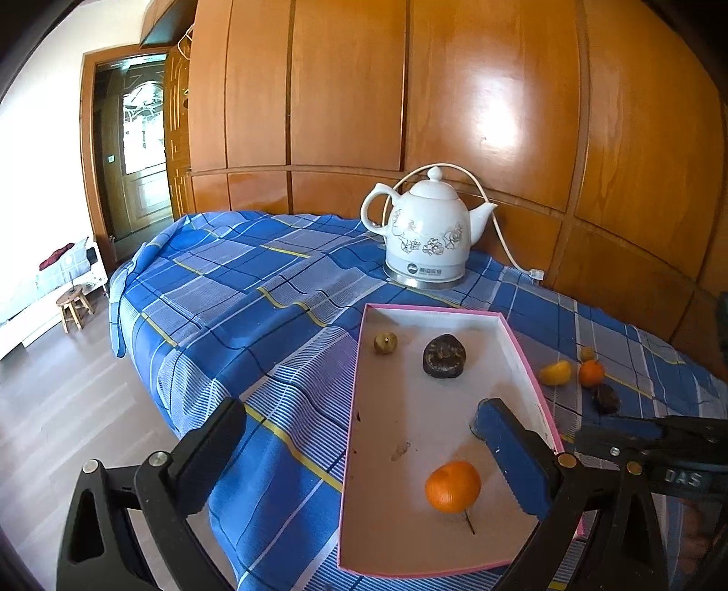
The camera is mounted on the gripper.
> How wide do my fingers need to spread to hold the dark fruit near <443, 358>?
4.6 cm
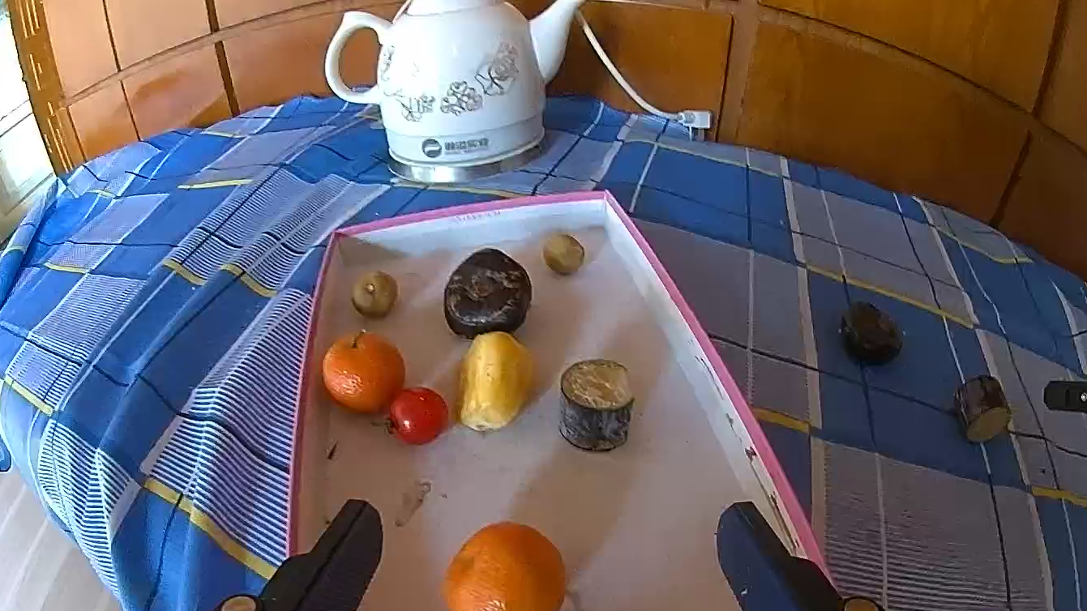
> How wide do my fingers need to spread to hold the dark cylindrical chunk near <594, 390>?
3.0 cm
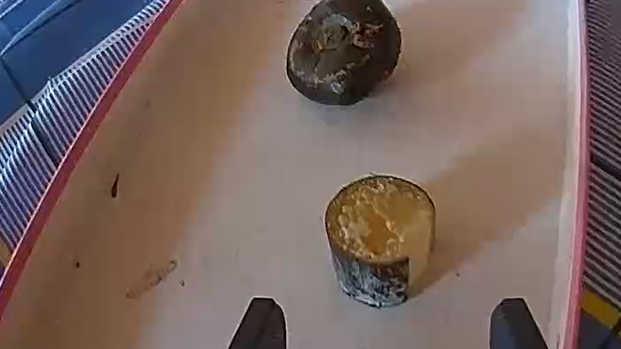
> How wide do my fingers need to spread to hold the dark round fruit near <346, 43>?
4.8 cm
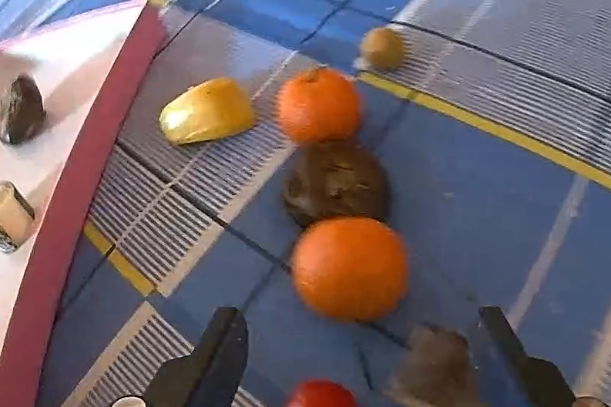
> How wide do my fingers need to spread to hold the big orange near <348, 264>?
4.1 cm
